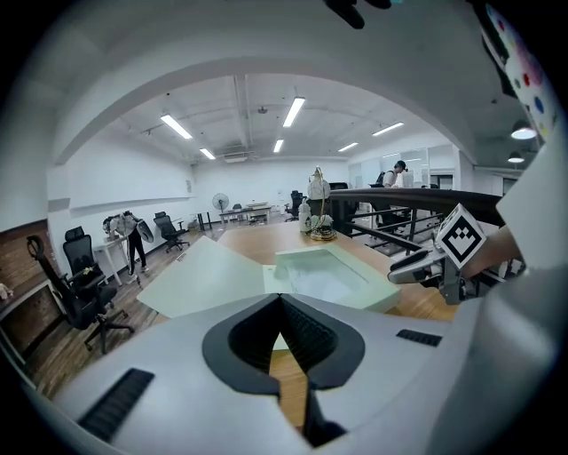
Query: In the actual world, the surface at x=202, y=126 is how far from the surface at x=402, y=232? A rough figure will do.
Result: 574 centimeters.
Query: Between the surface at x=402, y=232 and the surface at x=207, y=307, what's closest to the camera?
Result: The surface at x=207, y=307.
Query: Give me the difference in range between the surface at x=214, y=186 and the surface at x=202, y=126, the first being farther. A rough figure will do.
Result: 229 centimeters.
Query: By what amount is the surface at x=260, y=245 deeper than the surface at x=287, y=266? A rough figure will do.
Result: 27 centimeters.
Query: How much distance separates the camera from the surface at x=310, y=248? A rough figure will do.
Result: 50 centimeters.
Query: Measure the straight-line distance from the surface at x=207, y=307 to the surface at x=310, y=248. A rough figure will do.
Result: 39 centimeters.
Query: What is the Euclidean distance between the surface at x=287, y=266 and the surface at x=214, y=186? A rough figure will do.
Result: 609 centimeters.
